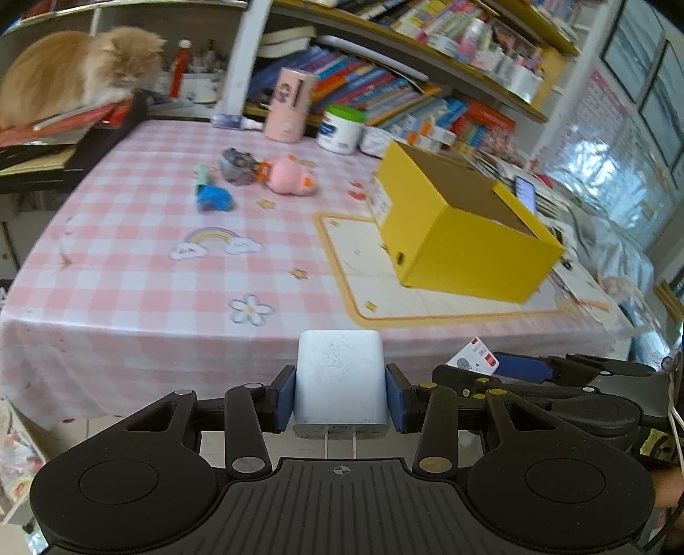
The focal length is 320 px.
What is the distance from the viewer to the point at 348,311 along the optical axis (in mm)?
331

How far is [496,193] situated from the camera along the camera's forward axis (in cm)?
53.8

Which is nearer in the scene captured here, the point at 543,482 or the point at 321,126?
the point at 543,482

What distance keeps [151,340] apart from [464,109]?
1013 millimetres

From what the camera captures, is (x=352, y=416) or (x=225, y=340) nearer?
(x=352, y=416)

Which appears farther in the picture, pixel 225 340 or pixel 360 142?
pixel 360 142

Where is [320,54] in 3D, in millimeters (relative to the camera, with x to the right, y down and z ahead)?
(-58, -605, 634)

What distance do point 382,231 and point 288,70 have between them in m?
0.409

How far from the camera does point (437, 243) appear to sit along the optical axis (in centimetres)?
35.2

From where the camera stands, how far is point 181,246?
1.034ft

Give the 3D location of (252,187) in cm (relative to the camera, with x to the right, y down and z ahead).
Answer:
(-13.8, -16.4, 45.3)

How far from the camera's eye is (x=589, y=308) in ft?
1.889

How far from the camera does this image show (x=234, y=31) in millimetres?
636

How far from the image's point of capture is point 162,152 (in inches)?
17.99

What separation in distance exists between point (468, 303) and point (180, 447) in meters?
0.412

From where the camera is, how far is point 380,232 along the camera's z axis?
0.465 meters

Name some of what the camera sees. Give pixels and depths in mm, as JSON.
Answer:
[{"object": "grey toy", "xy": [237, 165], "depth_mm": 408}, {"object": "white charger block", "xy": [340, 378], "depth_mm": 136}, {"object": "blue toy", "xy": [214, 199], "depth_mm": 365}, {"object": "pink checked cloth", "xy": [141, 273], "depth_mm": 271}, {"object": "pink plush", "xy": [291, 177], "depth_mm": 437}]

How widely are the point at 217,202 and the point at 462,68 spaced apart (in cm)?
74.5
